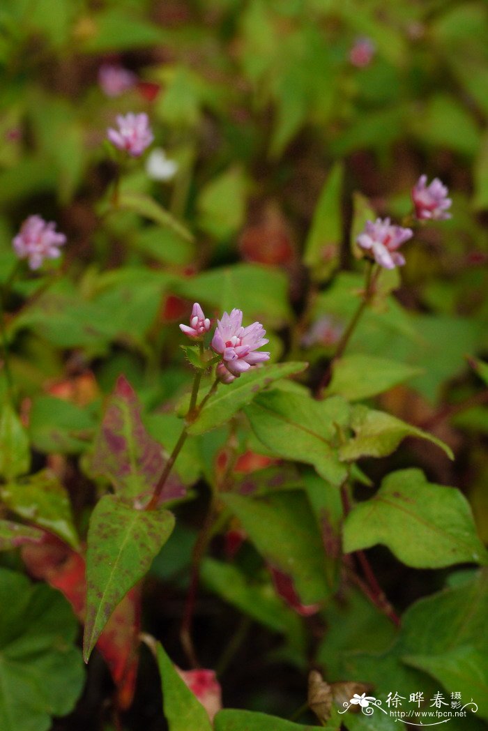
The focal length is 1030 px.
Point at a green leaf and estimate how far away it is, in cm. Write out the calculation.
Position in the image: (118, 558)
Endpoints: (85, 658), (137, 511)
Apparent size = sqrt((137 - 85)^2 + (658 - 511)^2) = 156 px
Actual size: about 3.5 cm
Depth = focal length * actual size / apparent size = 1030 * 3.5 / 156 = 23.1 cm
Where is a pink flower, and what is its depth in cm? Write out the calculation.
Position in the image: (239, 343)
Endpoints: (226, 312), (249, 367)
Apparent size = sqrt((249 - 226)^2 + (367 - 312)^2) = 60 px
Actual size: about 1.3 cm
Depth = focal length * actual size / apparent size = 1030 * 1.3 / 60 = 22.3 cm
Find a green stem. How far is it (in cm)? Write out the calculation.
Position in the image: (183, 437)
Endpoints: (150, 508), (201, 345)
Apparent size = sqrt((201 - 150)^2 + (508 - 345)^2) = 171 px
Actual size: about 4.0 cm
Depth = focal length * actual size / apparent size = 1030 * 4.0 / 171 = 24.1 cm
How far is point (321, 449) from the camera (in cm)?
25.6
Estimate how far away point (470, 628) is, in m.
0.276
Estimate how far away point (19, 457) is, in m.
0.280
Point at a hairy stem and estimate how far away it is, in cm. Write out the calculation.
Position in the image: (352, 324)
Endpoints: (318, 397), (378, 266)
Apparent size = sqrt((378 - 318)^2 + (397 - 266)^2) = 144 px
Actual size: about 4.1 cm
Depth = focal length * actual size / apparent size = 1030 * 4.1 / 144 = 29.3 cm
